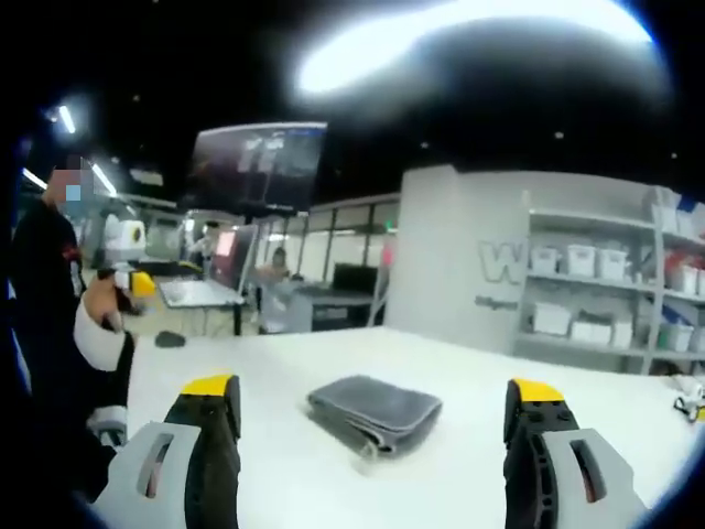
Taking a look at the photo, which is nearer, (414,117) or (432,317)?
(414,117)

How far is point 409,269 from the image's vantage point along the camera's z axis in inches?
120.67

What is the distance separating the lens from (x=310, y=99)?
6.394 ft

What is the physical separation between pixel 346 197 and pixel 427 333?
123.30 inches

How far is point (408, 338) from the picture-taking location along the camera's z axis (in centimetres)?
110.6

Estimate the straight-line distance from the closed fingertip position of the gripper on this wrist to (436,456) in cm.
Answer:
29.1

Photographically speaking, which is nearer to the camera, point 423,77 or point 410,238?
point 423,77

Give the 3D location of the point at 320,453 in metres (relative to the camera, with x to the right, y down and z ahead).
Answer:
(-0.070, 0.261, 0.261)

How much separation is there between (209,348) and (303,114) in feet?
9.00

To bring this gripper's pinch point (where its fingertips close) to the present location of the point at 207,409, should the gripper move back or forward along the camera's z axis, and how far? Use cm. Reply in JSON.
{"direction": "back", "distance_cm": 6.2}

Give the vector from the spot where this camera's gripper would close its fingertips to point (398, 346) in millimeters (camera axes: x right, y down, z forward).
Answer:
(116, 250, 817)

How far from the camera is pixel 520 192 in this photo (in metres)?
2.25

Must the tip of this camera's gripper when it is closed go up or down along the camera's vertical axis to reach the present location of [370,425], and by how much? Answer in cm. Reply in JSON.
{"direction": "down", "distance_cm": 16.3}

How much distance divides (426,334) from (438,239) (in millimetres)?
1213

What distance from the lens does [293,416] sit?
0.35 m

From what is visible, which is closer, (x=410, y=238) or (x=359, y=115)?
(x=359, y=115)

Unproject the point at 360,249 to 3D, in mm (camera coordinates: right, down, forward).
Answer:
(-134, -457, 4386)

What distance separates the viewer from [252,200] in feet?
2.27

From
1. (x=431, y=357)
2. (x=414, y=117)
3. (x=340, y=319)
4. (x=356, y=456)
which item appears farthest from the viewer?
(x=340, y=319)

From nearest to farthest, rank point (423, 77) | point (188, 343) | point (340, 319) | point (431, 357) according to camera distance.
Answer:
point (188, 343) → point (431, 357) → point (423, 77) → point (340, 319)

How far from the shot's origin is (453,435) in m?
0.33

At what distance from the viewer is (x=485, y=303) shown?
2448 mm

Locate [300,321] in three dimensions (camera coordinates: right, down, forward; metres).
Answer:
(-0.740, 0.518, 2.447)

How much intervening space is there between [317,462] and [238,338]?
0.56 m

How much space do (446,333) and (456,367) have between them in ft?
6.93

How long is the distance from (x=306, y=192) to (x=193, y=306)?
19.45 inches

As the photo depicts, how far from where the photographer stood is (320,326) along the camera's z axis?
2475 mm
